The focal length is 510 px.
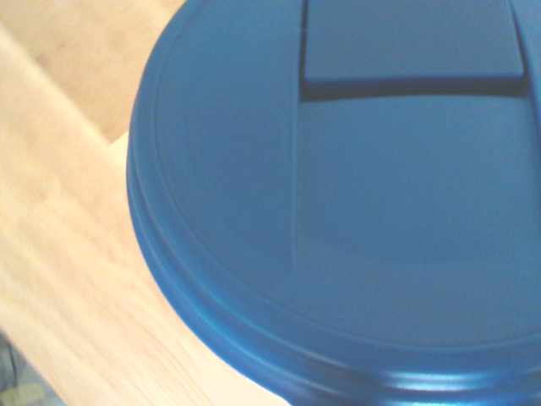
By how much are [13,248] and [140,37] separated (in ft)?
0.60

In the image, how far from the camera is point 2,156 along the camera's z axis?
0.38 metres

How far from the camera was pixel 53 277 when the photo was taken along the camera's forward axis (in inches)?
15.13

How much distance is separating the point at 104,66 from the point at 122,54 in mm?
16

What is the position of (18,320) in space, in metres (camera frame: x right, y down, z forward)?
(-0.188, 0.091, 0.384)

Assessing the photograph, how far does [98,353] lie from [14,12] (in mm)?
260

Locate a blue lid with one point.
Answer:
(338, 211)

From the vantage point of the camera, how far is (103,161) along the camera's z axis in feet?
1.26

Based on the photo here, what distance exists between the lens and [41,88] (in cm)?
38.1

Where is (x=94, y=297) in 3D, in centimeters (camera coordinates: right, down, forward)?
(-13.3, 7.4, 38.6)

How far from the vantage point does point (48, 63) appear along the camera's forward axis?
0.38 metres

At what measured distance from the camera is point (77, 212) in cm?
38.4

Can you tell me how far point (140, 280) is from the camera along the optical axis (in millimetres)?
387

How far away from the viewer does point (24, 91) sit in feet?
1.25

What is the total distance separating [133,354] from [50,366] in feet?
0.20
